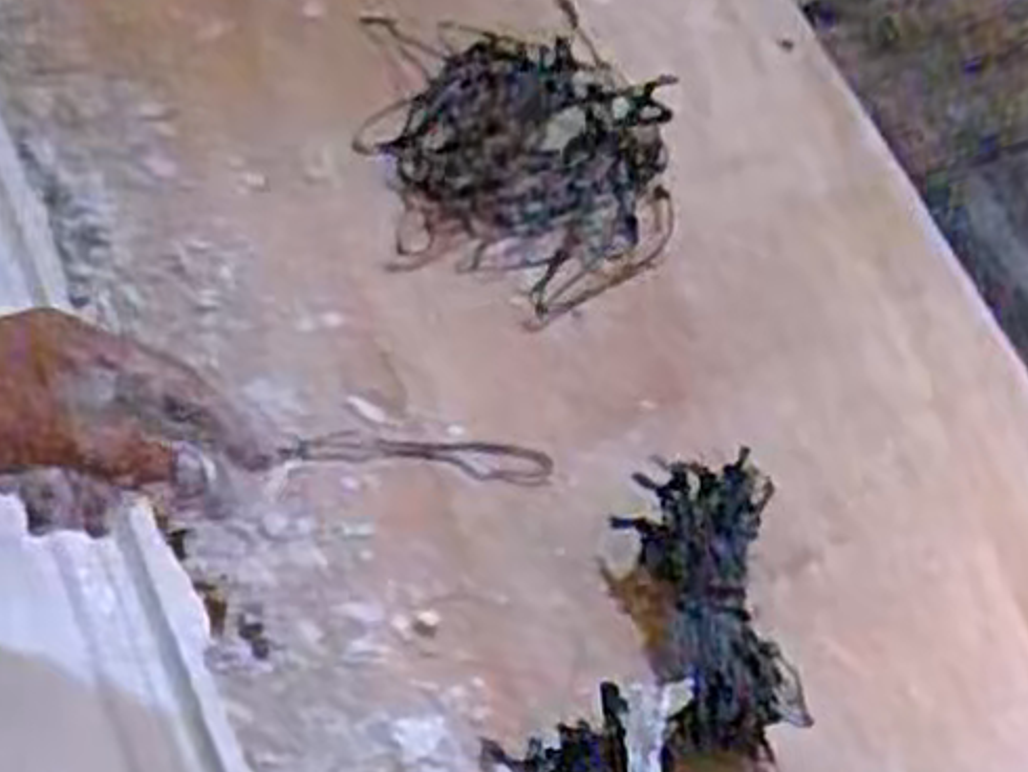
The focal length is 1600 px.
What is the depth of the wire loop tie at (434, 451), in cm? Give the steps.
Endpoints: (287, 443), (554, 468)
Real span ≈ 12.6 cm
Apparent span = √((554 − 287)² + (468 − 443)²) = 268 px
Depth = focal length × real span / apparent span = 1600 × 12.6 / 268 = 75.2 cm
